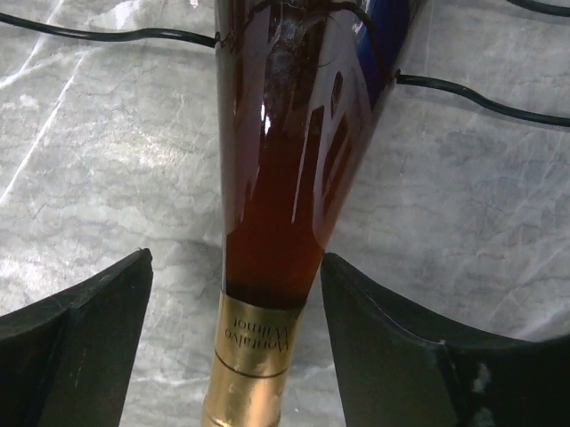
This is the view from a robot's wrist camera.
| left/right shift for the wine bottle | Right: 2.1 cm. |
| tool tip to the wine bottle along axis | 1.3 cm. |
